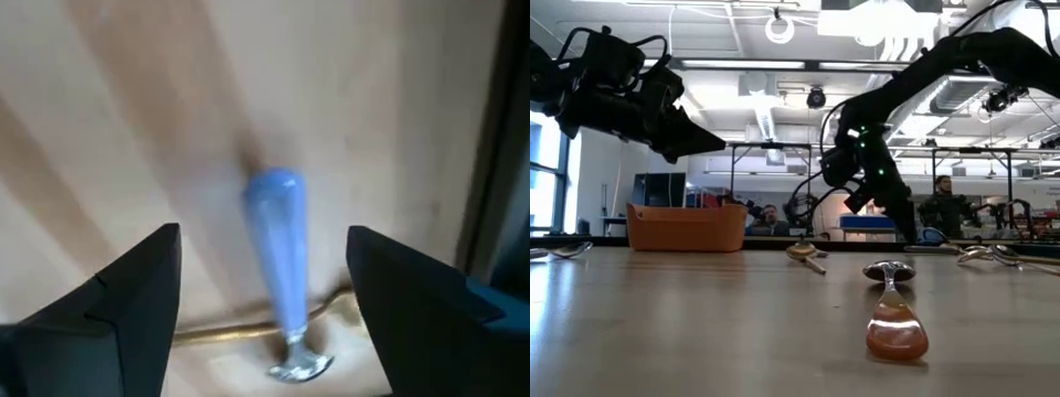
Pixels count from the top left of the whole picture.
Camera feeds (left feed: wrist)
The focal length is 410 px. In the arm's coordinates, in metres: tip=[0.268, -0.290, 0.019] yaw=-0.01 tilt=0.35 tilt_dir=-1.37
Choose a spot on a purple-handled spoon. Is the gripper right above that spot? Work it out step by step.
Purple-handled spoon: at (275, 240)
Going straight down, the gripper lands at: (264, 181)
Offset right in the picture ≈ 0.004 m
Offset up in the picture ≈ -0.025 m
Picture right, in the arm's axes = (cos(yaw), sin(yaw)) = (cos(-0.01), sin(-0.01)) = (1.000, -0.010)
Picture up, in the arm's axes = (-sin(yaw), cos(yaw)) = (0.010, 1.000)
Move = offset right · picture right + offset up · picture up = 0.004 · (1.000, -0.010) + (-0.025) · (0.010, 1.000) = (0.004, -0.025) m
New position = tip + move = (0.268, -0.290) + (0.004, -0.025) = (0.272, -0.315) m
Distance to move = √(0.004² + (-0.025)²) = 0.025 m
Lined up (within 0.02 m)? 0.025 ≥ 0.02, so no
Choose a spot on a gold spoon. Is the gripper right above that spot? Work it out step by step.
Gold spoon: at (222, 333)
Going straight down, the gripper lands at: (264, 181)
Offset right in the picture ≈ -0.016 m
Offset up in the picture ≈ -0.107 m
Picture right, in the arm's axes = (cos(yaw), sin(yaw)) = (cos(-0.01), sin(-0.01)) = (1.000, -0.010)
Picture up, in the arm's axes = (-sin(yaw), cos(yaw)) = (0.010, 1.000)
Move = offset right · picture right + offset up · picture up = -0.016 · (1.000, -0.010) + (-0.107) · (0.010, 1.000) = (-0.017, -0.107) m
New position = tip + move = (0.268, -0.290) + (-0.017, -0.107) = (0.251, -0.397) m
Distance to move = √((-0.017)² + (-0.107)²) = 0.108 m
Lined up (within 0.02 m)? 0.108 ≥ 0.02, so no
